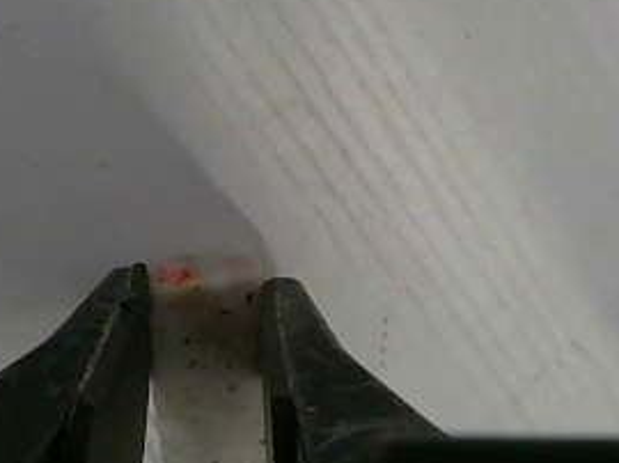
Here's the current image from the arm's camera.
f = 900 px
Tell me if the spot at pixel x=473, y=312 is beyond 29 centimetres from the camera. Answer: nope
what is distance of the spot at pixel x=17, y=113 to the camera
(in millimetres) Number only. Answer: 138
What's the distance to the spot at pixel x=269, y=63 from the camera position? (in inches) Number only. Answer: 5.7
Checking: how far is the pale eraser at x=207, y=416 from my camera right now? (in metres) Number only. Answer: 0.150
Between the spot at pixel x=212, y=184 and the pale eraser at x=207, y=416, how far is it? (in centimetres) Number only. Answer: 3.8
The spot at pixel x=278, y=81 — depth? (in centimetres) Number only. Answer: 14.5
